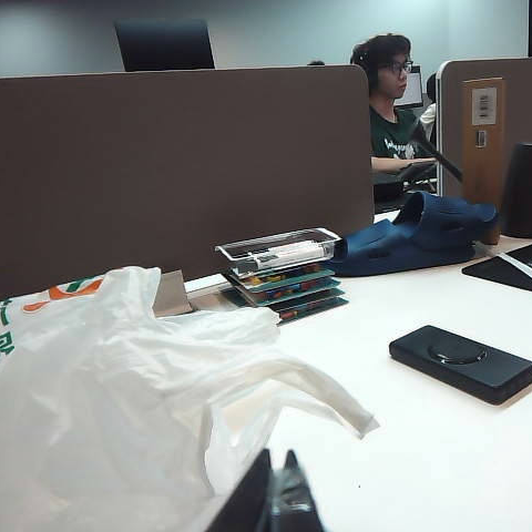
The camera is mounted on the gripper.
Input: Compared with the power bank, is the bag located at (114, 418) on the right or the left in the picture?
Output: left
Input: Moving the bag located at (114, 418) so it sits at the power bank: farther from the camera, or closer to the camera?
Output: farther
